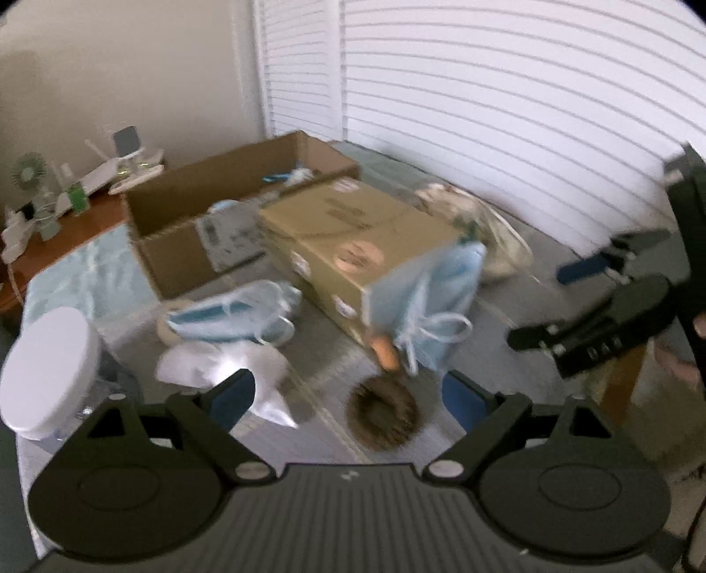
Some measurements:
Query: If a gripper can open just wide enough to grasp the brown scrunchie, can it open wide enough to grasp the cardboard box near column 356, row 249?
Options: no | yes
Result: no
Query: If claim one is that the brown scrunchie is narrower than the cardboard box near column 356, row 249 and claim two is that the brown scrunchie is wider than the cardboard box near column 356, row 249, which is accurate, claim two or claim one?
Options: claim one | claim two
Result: claim one
